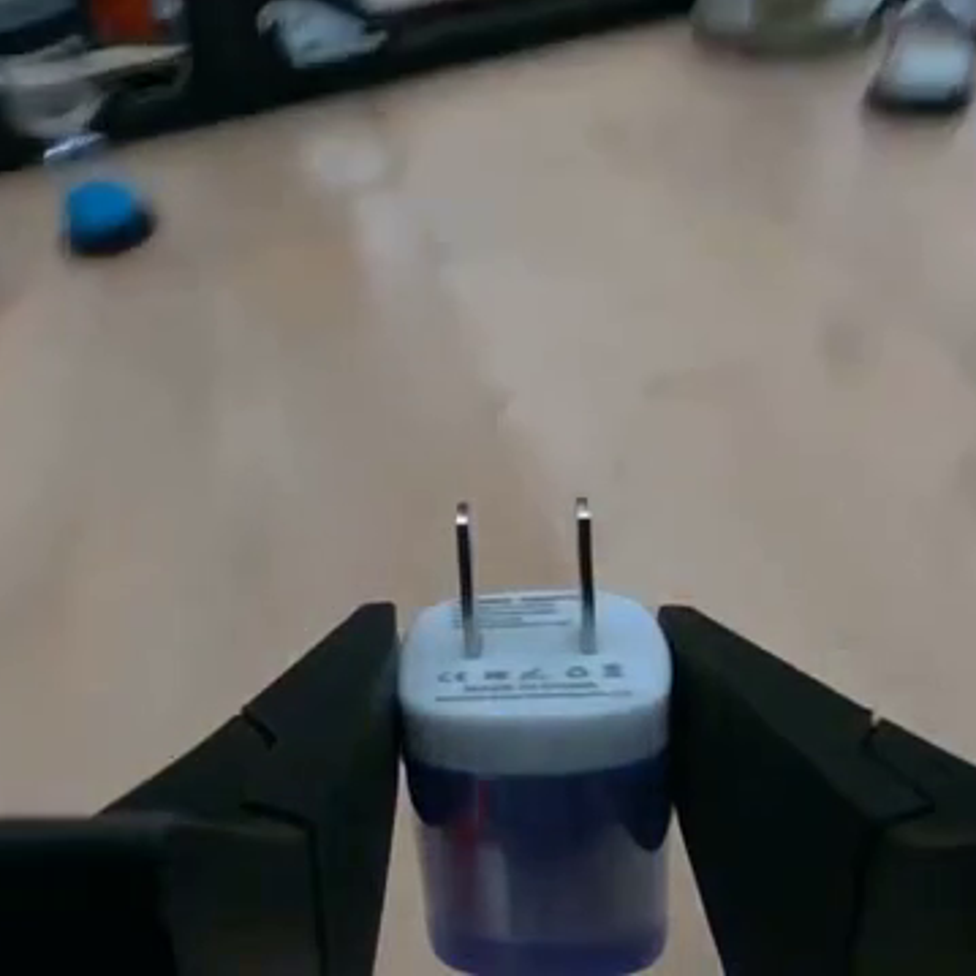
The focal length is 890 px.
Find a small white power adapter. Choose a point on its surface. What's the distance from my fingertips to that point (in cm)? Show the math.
Where the fingertips would meet: pixel (525, 644), depth ≈ 10.9 cm
Small white power adapter: pixel (534, 667), depth ≈ 8.8 cm
Ahead = object depth - fingertip depth = 8.8 - 10.9 = -2.1 cm
Right of the fingertips ≈ -0.1 cm
Down from the fingertips ≈ -0.1 cm
Distance = √(ahead² + right² + down²) = √((-2.1)² + (-0.1)² + (-0.1)²) = 2.1 cm
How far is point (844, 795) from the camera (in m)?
0.063
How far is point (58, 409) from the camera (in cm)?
32.1
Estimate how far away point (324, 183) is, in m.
0.426
